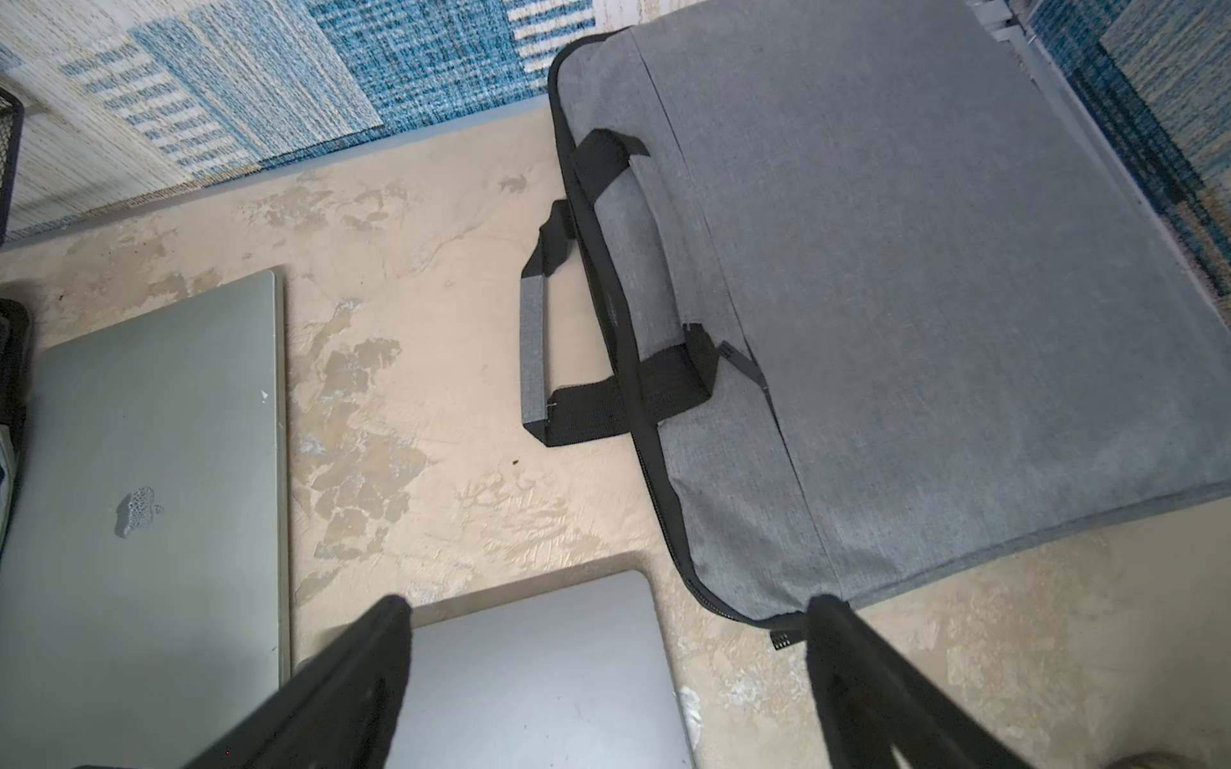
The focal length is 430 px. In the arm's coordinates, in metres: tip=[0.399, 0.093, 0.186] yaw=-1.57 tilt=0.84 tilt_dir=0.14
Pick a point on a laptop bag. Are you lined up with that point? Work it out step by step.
Laptop bag: at (933, 299)
Going straight down, the gripper lands at: (654, 585)
Error right in the picture: about 0.167 m
Error up in the picture: about 0.145 m
Picture right, in the arm's axes = (cos(yaw), sin(yaw)) = (cos(-1.57), sin(-1.57)) = (0.001, -1.000)
Picture up, in the arm's axes = (-sin(yaw), cos(yaw)) = (1.000, 0.001)
Move = error right * picture right + error up * picture up = 0.167 * (0.001, -1.000) + 0.145 * (1.000, 0.001) = (0.145, -0.167) m
Goal = tip + move = (0.399, 0.093) + (0.145, -0.167) = (0.544, -0.074) m
Distance to move = sqrt(0.145^2 + (-0.167)^2) = 0.221 m
Lined up (within 0.02 m)? 0.221 >= 0.02, so no
